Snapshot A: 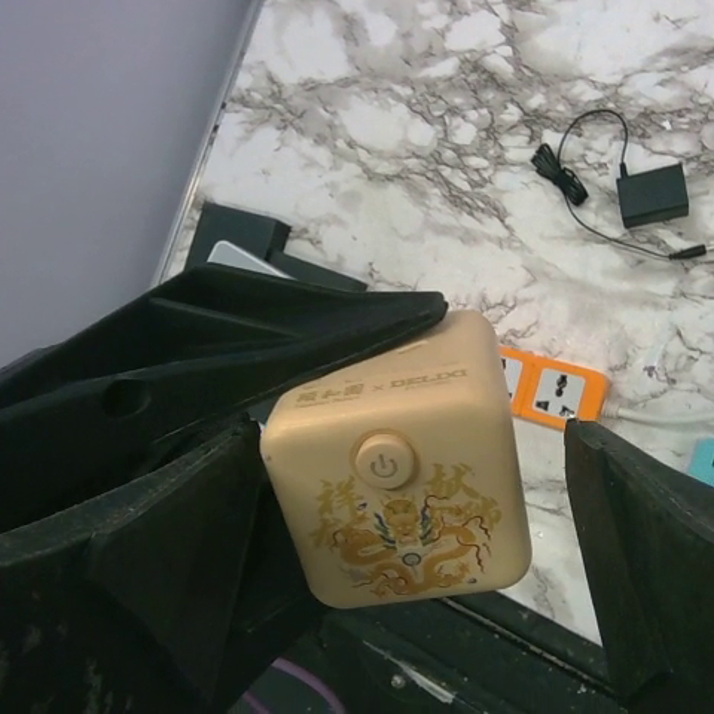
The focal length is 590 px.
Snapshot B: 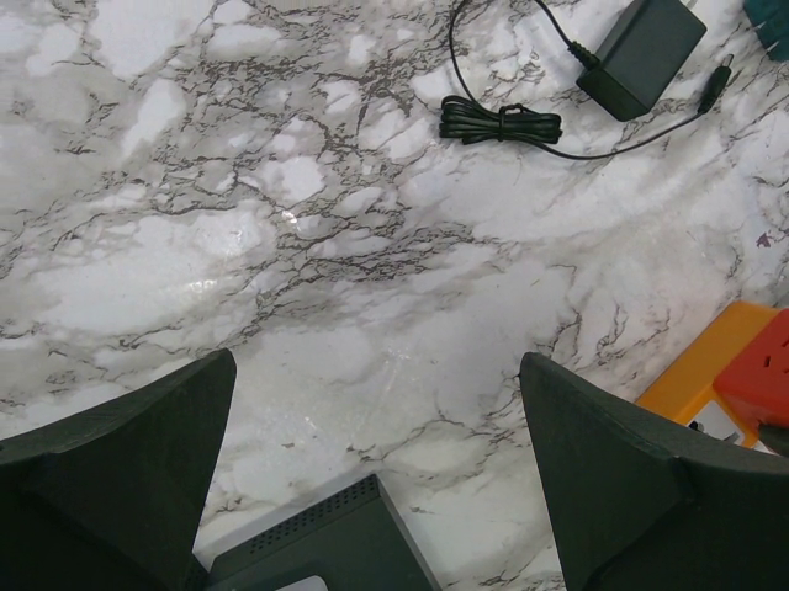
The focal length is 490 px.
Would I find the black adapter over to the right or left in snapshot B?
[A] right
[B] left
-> [A]
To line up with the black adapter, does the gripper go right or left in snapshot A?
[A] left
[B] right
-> [B]
